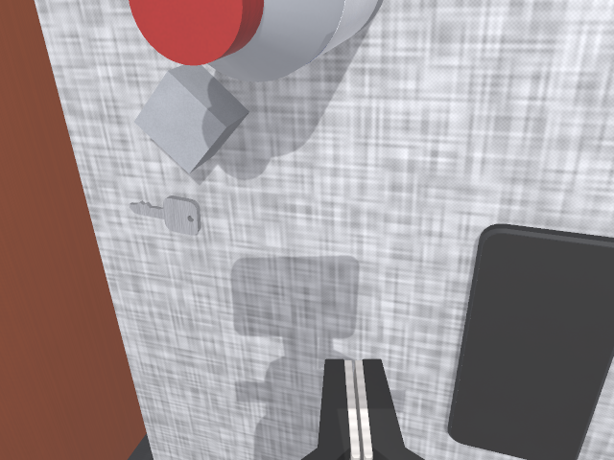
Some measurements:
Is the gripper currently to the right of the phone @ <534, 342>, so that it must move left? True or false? false
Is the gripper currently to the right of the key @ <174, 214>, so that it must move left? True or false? true
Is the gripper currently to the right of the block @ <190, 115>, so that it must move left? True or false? true
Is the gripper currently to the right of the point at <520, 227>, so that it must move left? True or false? false
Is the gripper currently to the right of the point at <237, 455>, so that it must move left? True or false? true
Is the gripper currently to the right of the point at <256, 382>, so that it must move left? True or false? true
